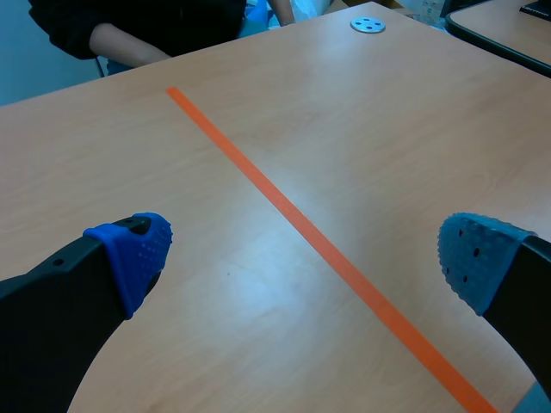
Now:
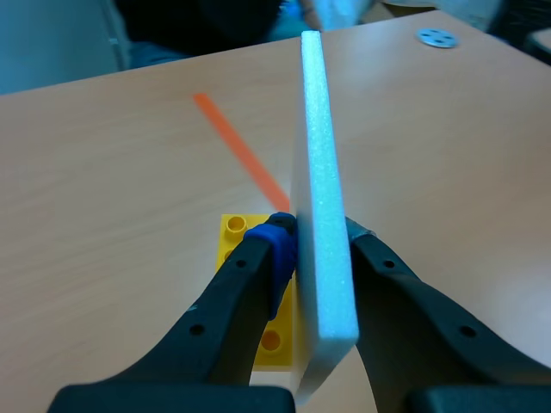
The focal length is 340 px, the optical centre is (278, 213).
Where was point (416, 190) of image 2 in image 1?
[344, 140]
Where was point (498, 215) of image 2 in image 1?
[407, 152]
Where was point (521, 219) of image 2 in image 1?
[424, 153]
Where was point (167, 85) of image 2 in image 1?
[145, 83]
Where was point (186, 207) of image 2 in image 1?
[167, 168]
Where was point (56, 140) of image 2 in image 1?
[62, 132]
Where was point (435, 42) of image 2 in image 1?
[366, 29]
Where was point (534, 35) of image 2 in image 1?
[451, 14]
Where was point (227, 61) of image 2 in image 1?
[193, 60]
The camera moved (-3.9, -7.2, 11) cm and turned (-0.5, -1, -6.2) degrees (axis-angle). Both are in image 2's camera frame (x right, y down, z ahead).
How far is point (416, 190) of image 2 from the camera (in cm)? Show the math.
In image 1: (344, 140)
Lens distortion: small
With the camera's turn undone = (344, 140) rotated by (0.5, 1, 6.2) degrees = (358, 145)
Disparity in x = 358 - 416 = -58 px
Pixels from centre = 358 - 278 = 80 px
Depth = (focal length · move right - pixels from centre · move ahead) / disparity = (340 · (-3.9) - 80 · 11) / (-58) = (-1326 - 880) / (-58) = -2206 / (-58) = 38.0 cm
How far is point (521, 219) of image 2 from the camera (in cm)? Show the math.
In image 1: (424, 153)
Lens distortion: small
With the camera's turn undone = (424, 153) rotated by (0.5, 1, 6.2) degrees = (437, 166)
Disparity in x = 437 - 521 = -84 px
Pixels from centre = 437 - 278 = 159 px
Depth = (focal length · move right - pixels from centre · move ahead) / disparity = (340 · (-3.9) - 159 · 11) / (-84) = (-1326 - 1749) / (-84) = -3075 / (-84) = 36.6 cm
